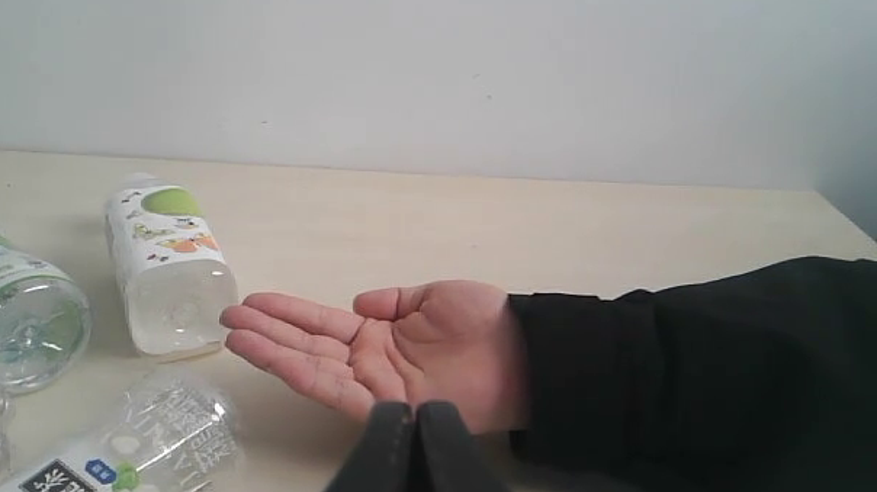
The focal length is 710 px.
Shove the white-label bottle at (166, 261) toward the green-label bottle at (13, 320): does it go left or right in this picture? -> Left.
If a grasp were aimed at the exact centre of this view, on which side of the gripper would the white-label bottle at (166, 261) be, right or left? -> Left.
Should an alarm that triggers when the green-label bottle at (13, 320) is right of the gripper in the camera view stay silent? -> Yes.
